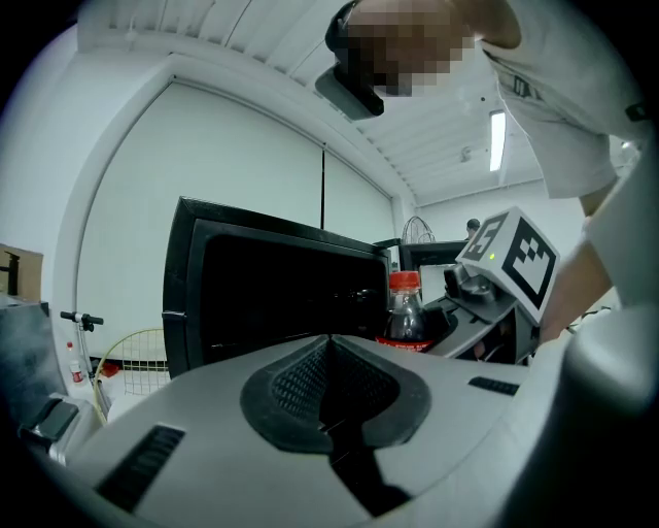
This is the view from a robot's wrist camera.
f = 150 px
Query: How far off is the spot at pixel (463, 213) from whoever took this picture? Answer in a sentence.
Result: I'd say 2.36 m.
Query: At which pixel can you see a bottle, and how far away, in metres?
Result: (405, 308), 0.14 m
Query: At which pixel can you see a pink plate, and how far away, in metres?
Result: I don't see any pink plate in this image.
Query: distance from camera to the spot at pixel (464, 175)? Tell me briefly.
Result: Around 2.00 m.
